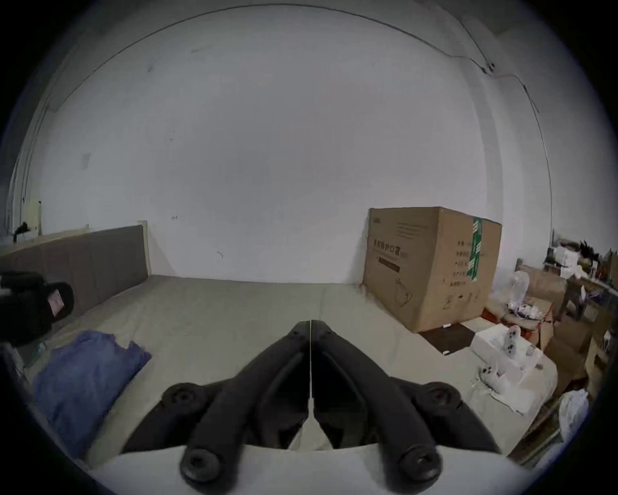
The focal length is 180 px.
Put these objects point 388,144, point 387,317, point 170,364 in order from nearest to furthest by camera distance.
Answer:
point 170,364
point 387,317
point 388,144

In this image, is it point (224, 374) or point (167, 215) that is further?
point (167, 215)

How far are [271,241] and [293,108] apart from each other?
2.823 ft

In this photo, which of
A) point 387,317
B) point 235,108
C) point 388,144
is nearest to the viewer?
point 387,317

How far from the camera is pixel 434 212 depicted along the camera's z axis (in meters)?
0.549

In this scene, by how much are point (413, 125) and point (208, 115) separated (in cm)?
143.7

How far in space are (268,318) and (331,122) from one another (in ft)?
3.783

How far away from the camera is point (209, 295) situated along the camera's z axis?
2.699 ft

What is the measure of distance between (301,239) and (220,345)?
74.8cm

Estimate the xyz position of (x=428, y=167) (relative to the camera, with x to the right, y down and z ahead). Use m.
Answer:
(0.895, -0.599, 1.094)

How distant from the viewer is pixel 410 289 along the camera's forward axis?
2.199 ft

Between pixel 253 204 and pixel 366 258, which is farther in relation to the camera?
pixel 366 258

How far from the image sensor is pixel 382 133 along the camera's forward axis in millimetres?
1013

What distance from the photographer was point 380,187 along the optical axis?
3.575 feet

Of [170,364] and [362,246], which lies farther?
[362,246]

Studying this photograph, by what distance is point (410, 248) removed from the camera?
69.3 centimetres

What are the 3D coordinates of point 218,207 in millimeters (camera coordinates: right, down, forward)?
(-541, -241, 995)

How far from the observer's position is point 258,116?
91.6 cm

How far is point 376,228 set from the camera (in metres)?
1.019

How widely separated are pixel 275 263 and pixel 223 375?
2.516 ft

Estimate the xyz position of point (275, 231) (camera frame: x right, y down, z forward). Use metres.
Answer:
(-0.199, -0.096, 1.065)

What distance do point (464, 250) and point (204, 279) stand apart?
4.536ft

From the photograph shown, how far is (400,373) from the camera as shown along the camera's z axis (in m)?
0.401
